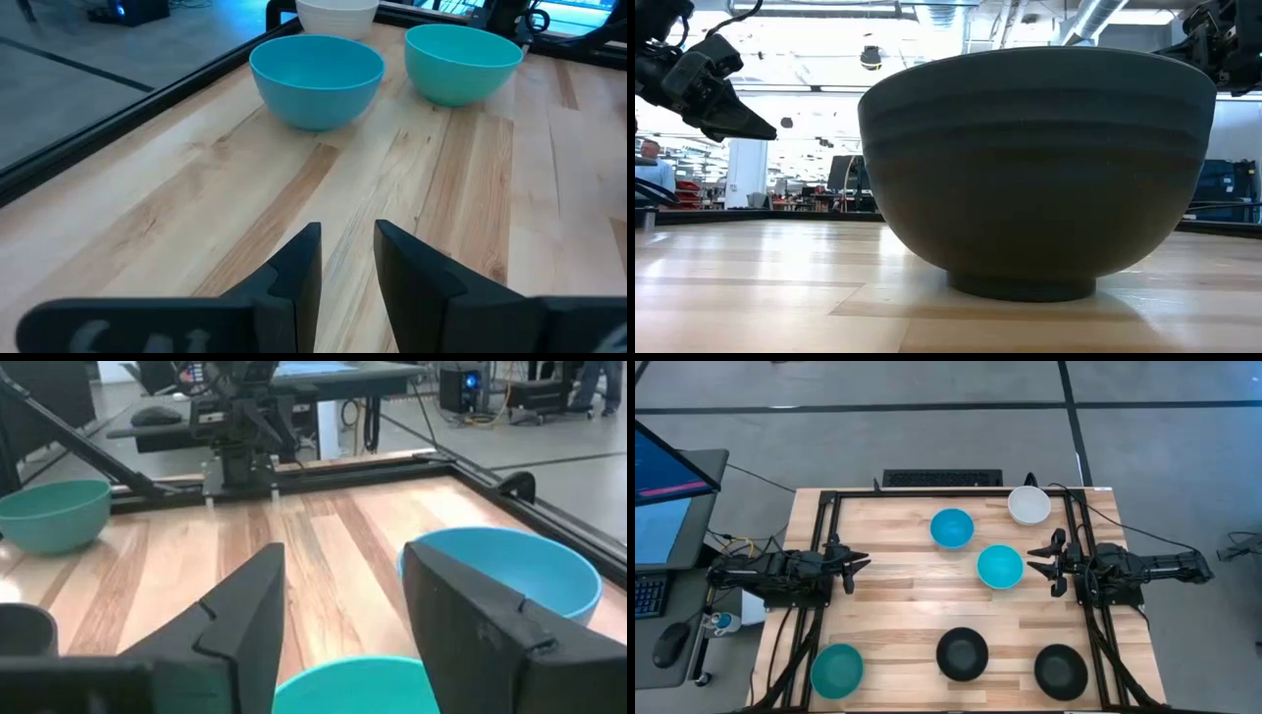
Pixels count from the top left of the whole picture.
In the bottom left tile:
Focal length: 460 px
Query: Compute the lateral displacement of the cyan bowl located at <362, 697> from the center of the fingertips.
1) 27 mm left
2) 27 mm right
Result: 2
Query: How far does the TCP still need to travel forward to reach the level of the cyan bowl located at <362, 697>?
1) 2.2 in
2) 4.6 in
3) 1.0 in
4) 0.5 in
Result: 2
